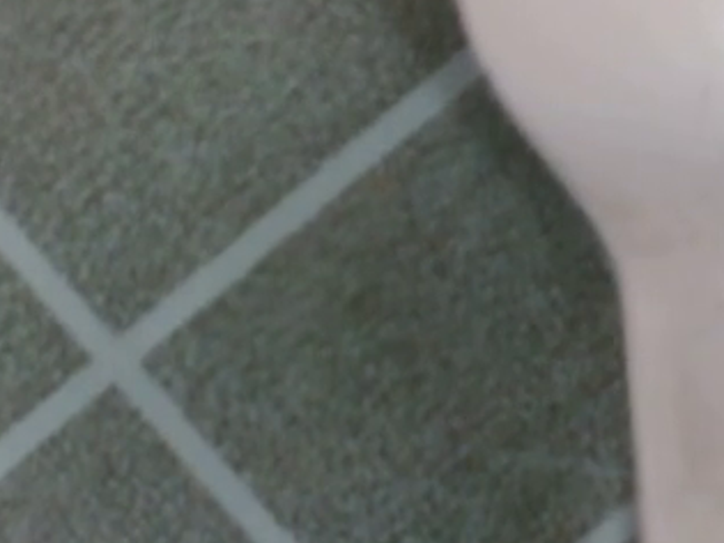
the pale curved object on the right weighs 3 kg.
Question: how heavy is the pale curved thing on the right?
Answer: it weighs 3 kg.

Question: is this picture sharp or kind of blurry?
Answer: it's pretty blurry and soft all over.

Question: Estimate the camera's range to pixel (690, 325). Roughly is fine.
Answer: Relative to the camera, pixel (690, 325) sits at a depth of 10 cm.

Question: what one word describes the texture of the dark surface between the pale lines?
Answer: speckled

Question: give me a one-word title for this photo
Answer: crossing

